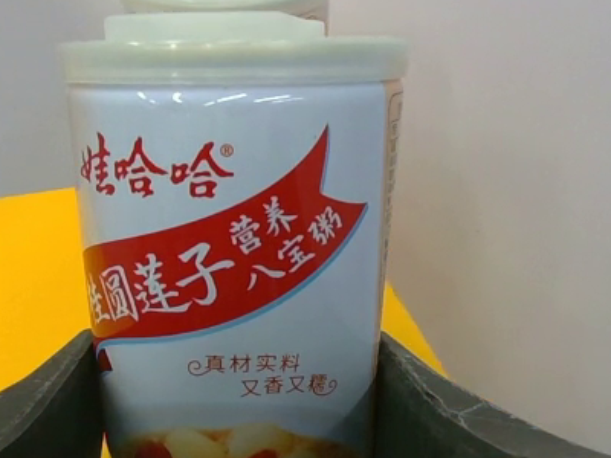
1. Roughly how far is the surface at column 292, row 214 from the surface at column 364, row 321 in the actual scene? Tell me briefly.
Close to 29 millimetres.
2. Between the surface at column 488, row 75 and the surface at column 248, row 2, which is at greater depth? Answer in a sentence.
The surface at column 488, row 75, it's more distant.
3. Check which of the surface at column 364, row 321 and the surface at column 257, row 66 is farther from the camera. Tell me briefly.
the surface at column 364, row 321
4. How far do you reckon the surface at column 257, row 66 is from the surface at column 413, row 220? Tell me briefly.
~292 millimetres
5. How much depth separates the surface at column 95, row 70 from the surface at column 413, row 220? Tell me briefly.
by 279 millimetres
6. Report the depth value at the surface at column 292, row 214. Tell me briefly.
About 96 millimetres from the camera.
